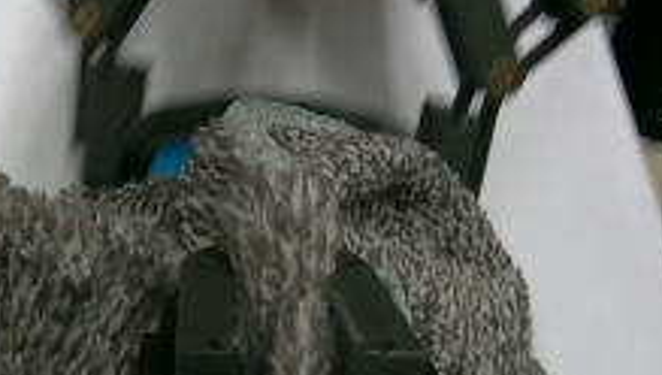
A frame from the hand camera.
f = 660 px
Q: Is the spot at pixel (x=421, y=49) more than 12cm from where the picture was taken?
A: Yes
Q: If I drew a straight line from the spot at pixel (x=173, y=1) to the spot at pixel (x=515, y=243), how long would it be?
A: The distance of the spot at pixel (x=173, y=1) from the spot at pixel (x=515, y=243) is about 12.6cm.
Q: The spot at pixel (x=173, y=1) is how far from the camera?
A: The camera is separated from the spot at pixel (x=173, y=1) by 20.9cm.
Q: Estimate depth: the spot at pixel (x=61, y=55).
A: The camera is separated from the spot at pixel (x=61, y=55) by 19.1cm.
Q: Is the spot at pixel (x=306, y=37) nearer than 45cm to the camera or not?
A: Yes
Q: Quick one: depth of the spot at pixel (x=80, y=43)?
A: From where the picture was taken, the spot at pixel (x=80, y=43) is about 13.9cm away.
Q: Which object has the greater depth, the spot at pixel (x=515, y=243) or the spot at pixel (x=324, y=37)?
A: Between the spot at pixel (x=515, y=243) and the spot at pixel (x=324, y=37), the object deeper in the scene is the spot at pixel (x=324, y=37).
